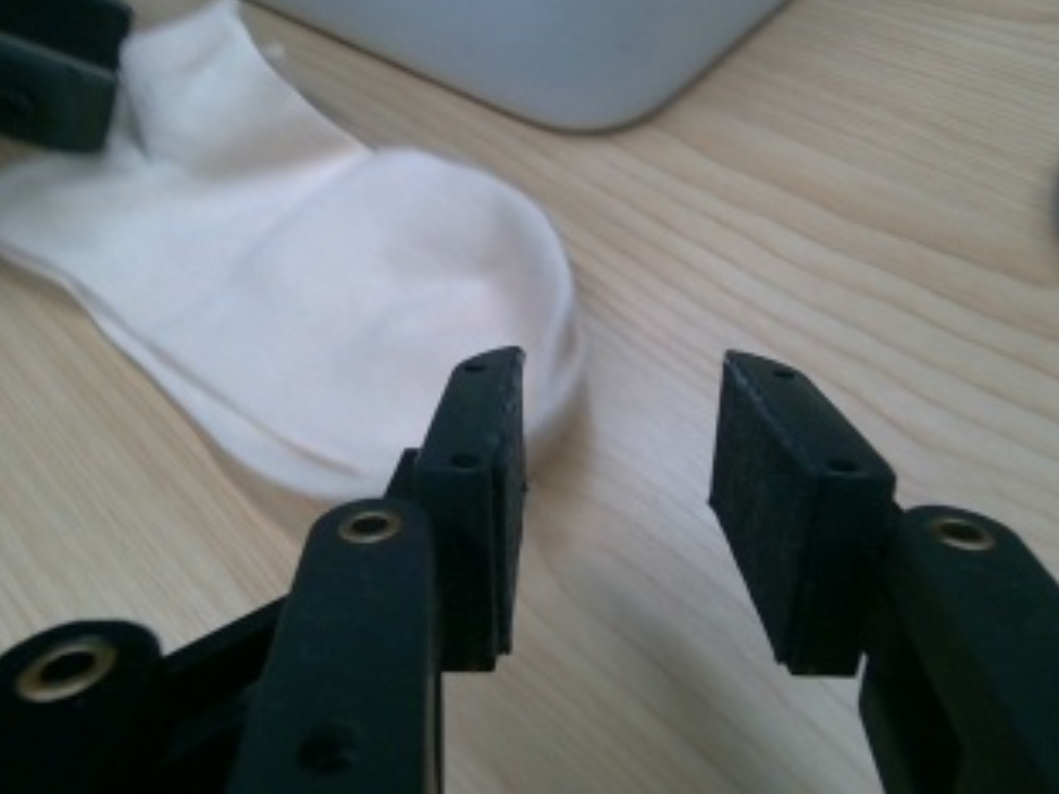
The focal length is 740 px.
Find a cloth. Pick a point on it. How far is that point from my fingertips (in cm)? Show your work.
Where the fingertips would meet: at (620, 429), depth ≈ 11.2 cm
Cloth: at (296, 266), depth ≈ 18.4 cm
Forward = object depth - fingertip depth = 18.4 - 11.2 = 7.2 cm
Right of the fingertips ≈ -7.5 cm
Down from the fingertips ≈ -3.6 cm
Distance = √(forward² + right² + down²) = √(7.2² + (-7.5)² + (-3.6)²) = 11.0 cm
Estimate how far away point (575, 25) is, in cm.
17.8
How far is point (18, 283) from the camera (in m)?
0.201
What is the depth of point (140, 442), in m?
0.165
